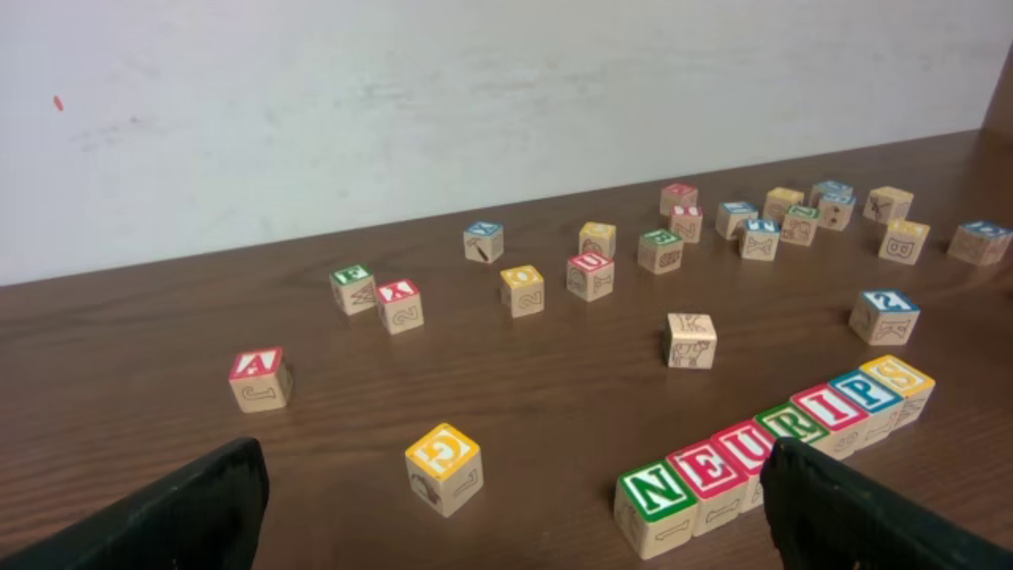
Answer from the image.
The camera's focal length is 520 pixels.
(1) If the box drawn around the baseball-faced cube at (x=445, y=453) is expanded until it covers the blue-faced cube at (x=884, y=314) too, which vertical edge of the box stays where it was, the right or left one?
Solution: left
(2) Suppose a bug flipped the camera feed horizontally. Would the blue-faced cube at (x=884, y=314) then show up to the right or left of the baseball-faced cube at (x=445, y=453)?
Solution: left
(3) Which of the yellow-faced cube at (x=523, y=287) or the baseball-faced cube at (x=445, y=453) survives longer if the picture is cropped downward from its top?
Solution: the baseball-faced cube
(4) If the gripper ignored the item closer to the image's bottom edge, which of the yellow-faced cube at (x=523, y=287) or the baseball-faced cube at (x=445, y=453) would it pick?
Solution: the yellow-faced cube
(5) A shout from the camera bounces off each object. Which of the yellow-faced cube at (x=523, y=287) or the baseball-faced cube at (x=445, y=453) sends its echo back quicker?
Solution: the baseball-faced cube
